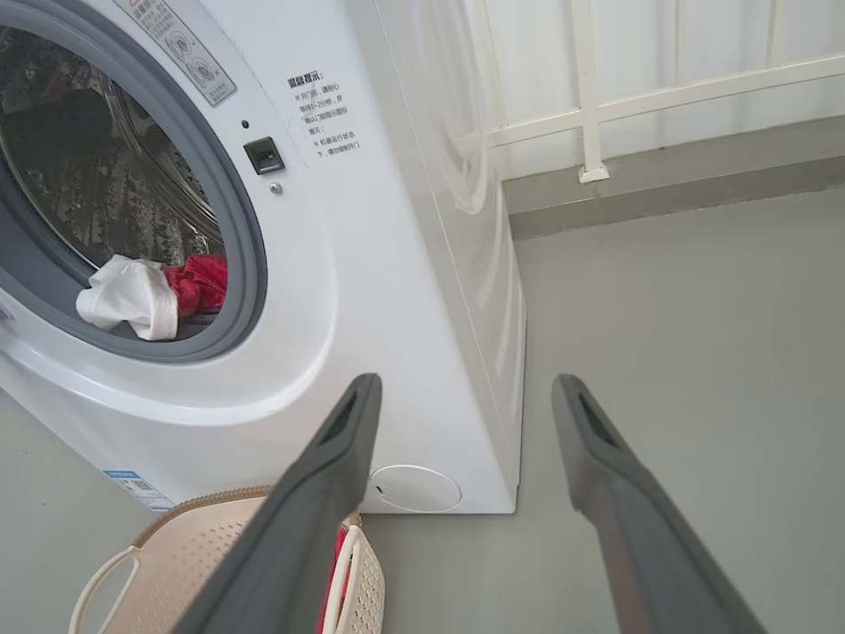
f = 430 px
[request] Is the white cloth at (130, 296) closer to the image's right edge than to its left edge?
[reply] no
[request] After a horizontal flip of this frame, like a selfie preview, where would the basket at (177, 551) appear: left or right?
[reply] right
